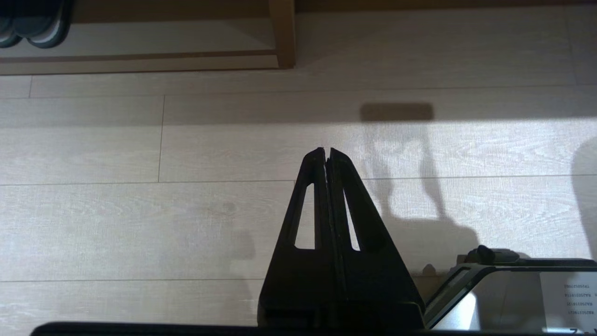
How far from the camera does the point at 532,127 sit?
640 mm

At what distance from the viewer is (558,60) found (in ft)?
2.171

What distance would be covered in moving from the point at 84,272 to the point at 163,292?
174 millimetres

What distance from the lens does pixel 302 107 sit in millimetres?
662

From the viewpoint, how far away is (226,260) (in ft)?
2.003

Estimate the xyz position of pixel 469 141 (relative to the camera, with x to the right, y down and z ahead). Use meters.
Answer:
(0.361, -0.060, 0.640)

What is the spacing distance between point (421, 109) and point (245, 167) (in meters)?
0.398

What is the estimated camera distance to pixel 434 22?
0.684 m

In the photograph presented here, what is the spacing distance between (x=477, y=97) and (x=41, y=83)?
97.7 cm

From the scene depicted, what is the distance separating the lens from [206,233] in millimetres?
620

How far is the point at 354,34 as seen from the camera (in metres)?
0.685

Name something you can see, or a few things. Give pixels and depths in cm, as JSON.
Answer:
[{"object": "shoe shelf", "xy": [139, 61], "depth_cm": 62.7}]

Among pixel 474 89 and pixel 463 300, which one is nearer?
pixel 463 300

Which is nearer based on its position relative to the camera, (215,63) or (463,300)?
(463,300)

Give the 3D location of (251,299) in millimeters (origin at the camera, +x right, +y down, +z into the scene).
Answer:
(-95, 255, 594)

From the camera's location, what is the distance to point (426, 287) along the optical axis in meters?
0.593

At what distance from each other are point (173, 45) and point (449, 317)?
65.9cm

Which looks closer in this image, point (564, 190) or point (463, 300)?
point (463, 300)
